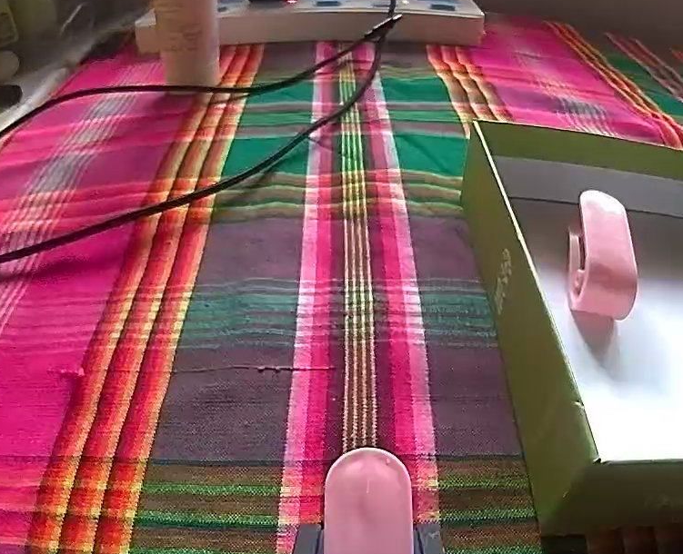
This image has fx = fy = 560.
Of point [495, 31] and point [53, 257], the more distant from the viewpoint is point [495, 31].
The depth at point [239, 88] is 304 millimetres.
Relative to the camera, point [366, 353] sits at a depth of 163 millimetres.
Measured from the camera, the closer of point [75, 424] and point [154, 262] is point [75, 424].
